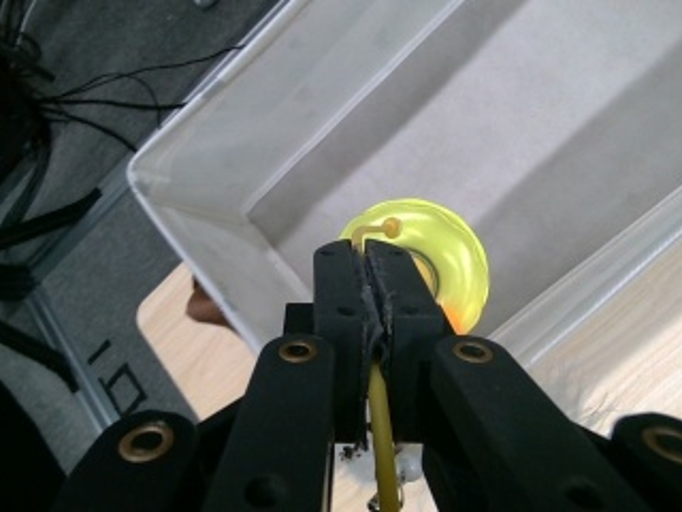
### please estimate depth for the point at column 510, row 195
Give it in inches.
The point at column 510, row 195 lies at roughly 17.2in from the camera.

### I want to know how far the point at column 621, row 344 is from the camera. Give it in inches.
From the lens, the point at column 621, row 344 is about 16.1in away.

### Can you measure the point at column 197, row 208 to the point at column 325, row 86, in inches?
The distance from the point at column 197, row 208 to the point at column 325, row 86 is 6.5in.

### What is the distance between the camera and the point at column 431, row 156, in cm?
Measured from the camera, the point at column 431, row 156 is 45.9cm away.

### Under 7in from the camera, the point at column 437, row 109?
No.

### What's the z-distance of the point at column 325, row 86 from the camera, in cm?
From the lens, the point at column 325, row 86 is about 43.3cm away.

